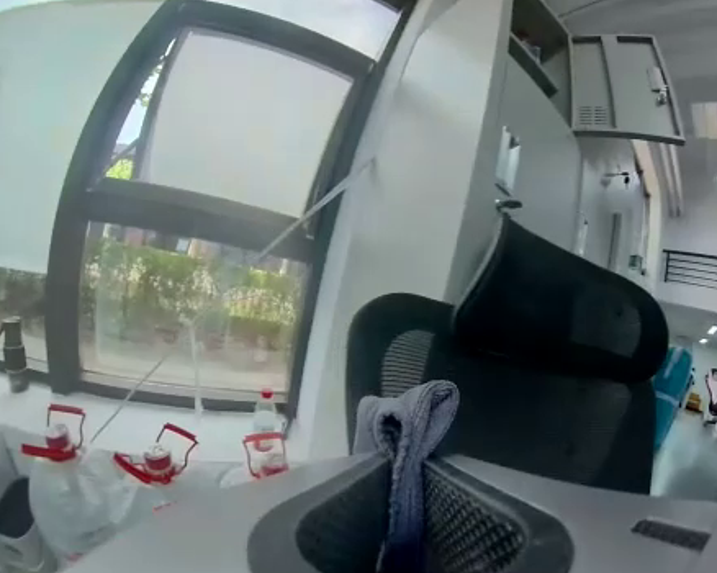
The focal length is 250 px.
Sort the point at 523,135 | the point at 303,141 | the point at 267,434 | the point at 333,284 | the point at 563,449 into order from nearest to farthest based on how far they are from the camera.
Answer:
the point at 563,449
the point at 523,135
the point at 267,434
the point at 333,284
the point at 303,141

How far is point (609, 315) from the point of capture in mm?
238

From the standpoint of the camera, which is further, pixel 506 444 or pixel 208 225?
pixel 208 225

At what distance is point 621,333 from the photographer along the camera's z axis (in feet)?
0.749

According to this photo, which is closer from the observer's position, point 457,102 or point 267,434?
point 457,102

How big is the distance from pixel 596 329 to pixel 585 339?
0.025 m

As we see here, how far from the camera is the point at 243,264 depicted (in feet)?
2.996

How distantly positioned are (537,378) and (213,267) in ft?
3.275

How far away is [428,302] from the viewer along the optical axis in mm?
265

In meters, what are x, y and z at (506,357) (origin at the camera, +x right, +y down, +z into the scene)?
(0.165, 0.077, 0.238)

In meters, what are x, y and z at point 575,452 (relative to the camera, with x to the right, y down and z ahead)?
(0.296, 0.222, 0.213)

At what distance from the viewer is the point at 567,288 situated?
0.249 m

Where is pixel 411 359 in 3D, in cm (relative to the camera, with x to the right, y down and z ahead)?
(5.4, 7.5, 24.3)

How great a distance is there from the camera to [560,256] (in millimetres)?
275

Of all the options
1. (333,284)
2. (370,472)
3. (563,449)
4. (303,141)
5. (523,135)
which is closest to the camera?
(370,472)

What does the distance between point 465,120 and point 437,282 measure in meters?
0.264

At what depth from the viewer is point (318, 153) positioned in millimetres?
1020

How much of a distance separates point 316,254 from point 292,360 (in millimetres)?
420

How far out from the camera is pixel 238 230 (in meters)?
0.854

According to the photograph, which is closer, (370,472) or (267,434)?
(370,472)

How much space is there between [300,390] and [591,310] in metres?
0.949

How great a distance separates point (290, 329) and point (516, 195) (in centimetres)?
89.4

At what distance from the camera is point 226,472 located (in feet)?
1.737
